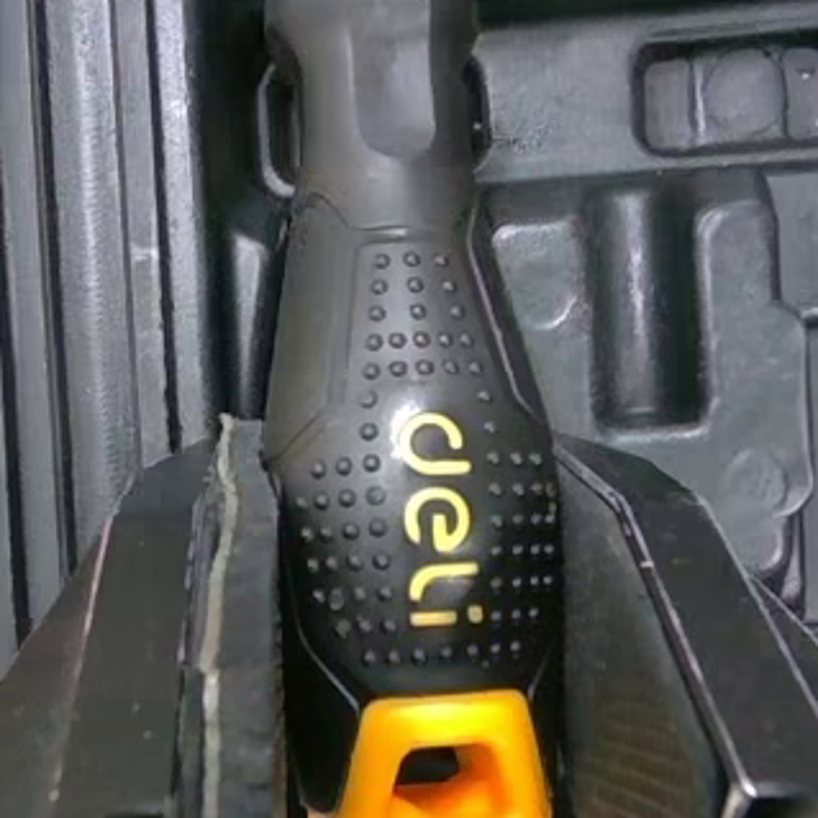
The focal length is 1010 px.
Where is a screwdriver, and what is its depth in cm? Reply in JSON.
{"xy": [406, 493], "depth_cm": 7.8}
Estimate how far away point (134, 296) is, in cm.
10.6
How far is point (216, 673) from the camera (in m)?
0.061
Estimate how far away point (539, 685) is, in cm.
8.0
